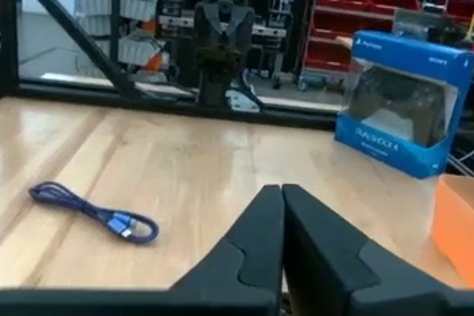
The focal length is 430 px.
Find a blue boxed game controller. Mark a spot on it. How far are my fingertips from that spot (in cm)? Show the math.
Where the fingertips would meet: at (278, 200), depth ≈ 10.9 cm
Blue boxed game controller: at (409, 78), depth ≈ 61.3 cm
Forward = object depth - fingertip depth = 61.3 - 10.9 = 50.4 cm
Right of the fingertips ≈ 23.7 cm
Down from the fingertips ≈ -8.9 cm
Distance = √(forward² + right² + down²) = √(50.4² + 23.7² + (-8.9)²) = 56.4 cm
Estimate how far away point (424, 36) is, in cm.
263.3
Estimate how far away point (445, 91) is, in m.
0.584
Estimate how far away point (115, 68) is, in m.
0.720
